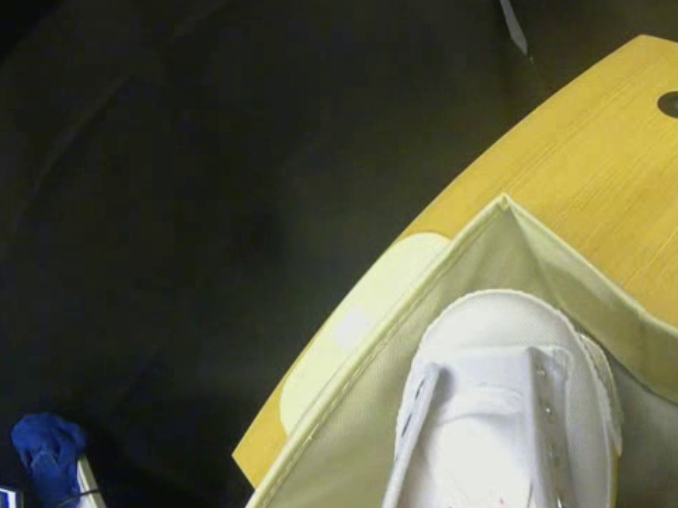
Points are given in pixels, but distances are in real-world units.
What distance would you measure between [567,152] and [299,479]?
410 millimetres

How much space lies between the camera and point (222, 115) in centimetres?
71.0

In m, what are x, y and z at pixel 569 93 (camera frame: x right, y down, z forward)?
(0.245, -0.239, 0.488)

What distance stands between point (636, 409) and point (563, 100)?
42.0cm

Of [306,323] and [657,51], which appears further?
[306,323]

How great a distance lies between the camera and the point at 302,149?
810 millimetres

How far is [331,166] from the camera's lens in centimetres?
85.2

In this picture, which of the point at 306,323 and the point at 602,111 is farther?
the point at 306,323

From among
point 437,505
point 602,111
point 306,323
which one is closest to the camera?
point 437,505

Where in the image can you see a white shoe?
(496, 430)

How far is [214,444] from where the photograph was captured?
38.23 inches

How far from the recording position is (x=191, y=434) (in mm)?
929

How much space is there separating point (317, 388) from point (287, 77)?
56.9 cm

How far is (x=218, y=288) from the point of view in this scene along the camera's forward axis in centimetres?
84.7

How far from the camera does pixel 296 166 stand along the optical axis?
32.38 inches

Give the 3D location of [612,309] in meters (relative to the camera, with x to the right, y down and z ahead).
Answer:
(0.127, 0.027, 0.186)

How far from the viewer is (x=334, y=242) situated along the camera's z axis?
93.1 centimetres

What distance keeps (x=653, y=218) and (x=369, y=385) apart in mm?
289
